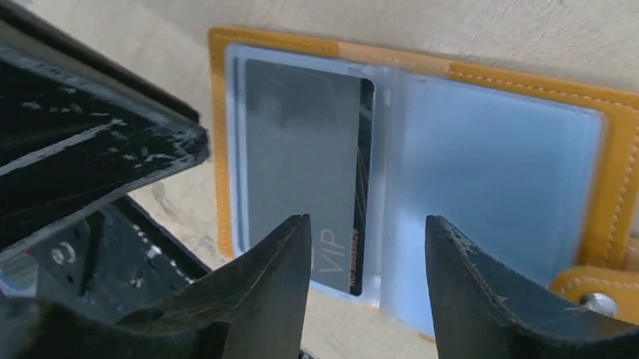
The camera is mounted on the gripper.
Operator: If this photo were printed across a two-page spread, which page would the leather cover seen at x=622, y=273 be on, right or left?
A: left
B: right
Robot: B: right
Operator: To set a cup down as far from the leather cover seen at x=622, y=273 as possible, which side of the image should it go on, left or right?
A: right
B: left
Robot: B: left
